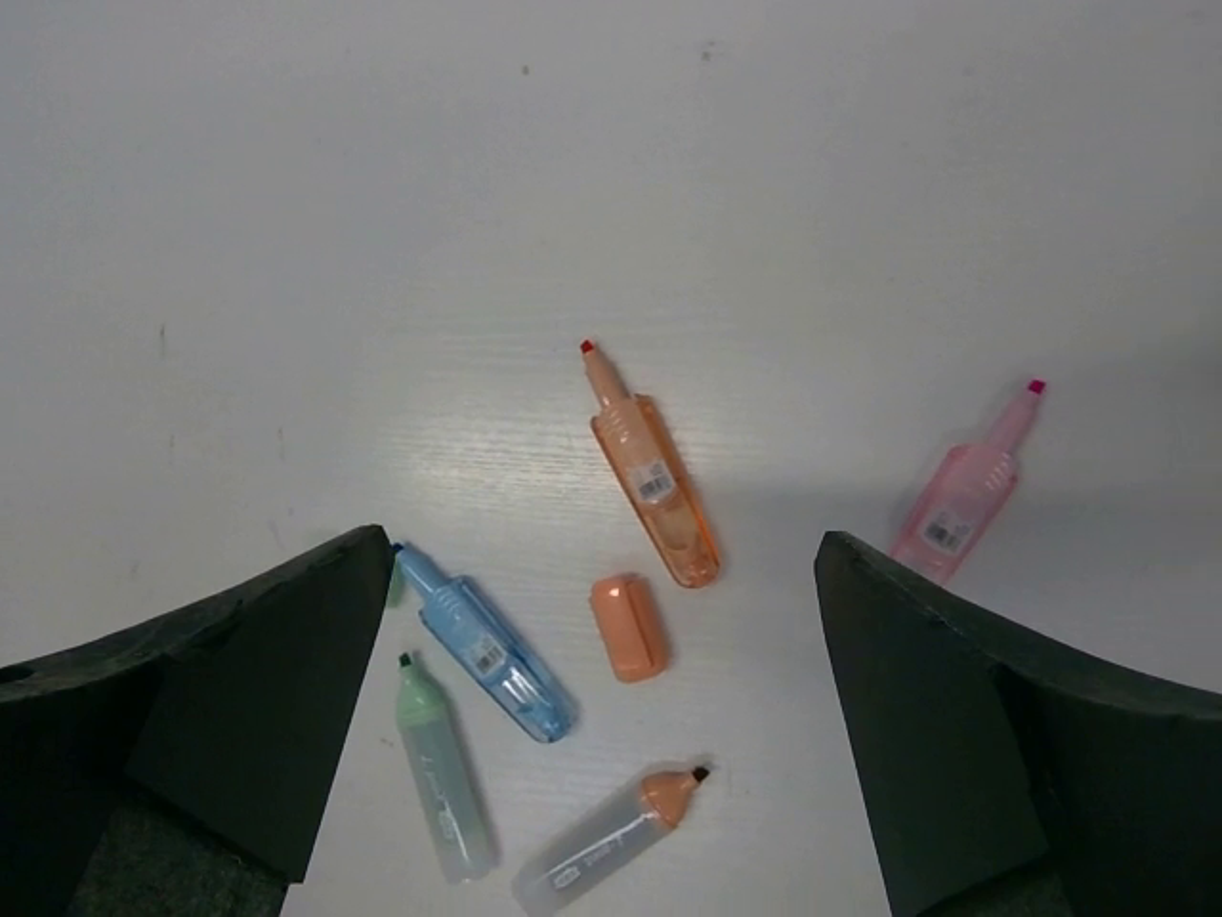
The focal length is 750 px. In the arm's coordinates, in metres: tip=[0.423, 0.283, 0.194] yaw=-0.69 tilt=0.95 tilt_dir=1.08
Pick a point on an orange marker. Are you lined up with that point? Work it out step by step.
Orange marker: at (646, 810)
Spot straight below the gripper: (723, 518)
Error right in the picture ≈ -0.033 m
Error up in the picture ≈ -0.126 m
Picture right, in the arm's axes = (cos(yaw), sin(yaw)) = (cos(-0.69), sin(-0.69)) = (0.771, -0.637)
Picture up, in the arm's axes = (-sin(yaw), cos(yaw)) = (0.637, 0.771)
Move = error right · picture right + error up · picture up = -0.033 · (0.771, -0.637) + (-0.126) · (0.637, 0.771) = (-0.106, -0.076) m
Goal = tip + move = (0.423, 0.283) + (-0.106, -0.076) = (0.317, 0.207) m
Distance to move = √((-0.106)² + (-0.076)²) = 0.130 m
Lined up (within 0.02 m)? 0.130 ≥ 0.02, so no
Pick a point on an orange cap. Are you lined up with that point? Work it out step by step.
Orange cap: at (625, 612)
Spot straight below the gripper: (723, 518)
Error right in the picture ≈ -0.038 m
Error up in the picture ≈ -0.038 m
Picture right, in the arm's axes = (cos(yaw), sin(yaw)) = (cos(-0.69), sin(-0.69)) = (0.771, -0.637)
Picture up, in the arm's axes = (-sin(yaw), cos(yaw)) = (0.637, 0.771)
Move = error right · picture right + error up · picture up = -0.038 · (0.771, -0.637) + (-0.038) · (0.637, 0.771) = (-0.054, -0.005) m
Goal = tip + move = (0.423, 0.283) + (-0.054, -0.005) = (0.369, 0.278) m
Distance to move = √((-0.054)² + (-0.005)²) = 0.054 m
Lined up (within 0.02 m)? 0.054 ≥ 0.02, so no
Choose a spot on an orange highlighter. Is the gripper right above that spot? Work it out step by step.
Orange highlighter: at (631, 430)
Spot straight below the gripper: (723, 518)
Error right in the picture ≈ -0.036 m
Error up in the picture ≈ 0.036 m
Picture right, in the arm's axes = (cos(yaw), sin(yaw)) = (cos(-0.69), sin(-0.69)) = (0.771, -0.637)
Picture up, in the arm's axes = (-sin(yaw), cos(yaw)) = (0.637, 0.771)
Move = error right · picture right + error up · picture up = -0.036 · (0.771, -0.637) + 0.036 · (0.637, 0.771) = (-0.005, 0.051) m
Goal = tip + move = (0.423, 0.283) + (-0.005, 0.051) = (0.418, 0.334) m
Distance to move = √((-0.005)² + 0.051²) = 0.051 m
Lined up (within 0.02 m)? 0.051 ≥ 0.02, so no
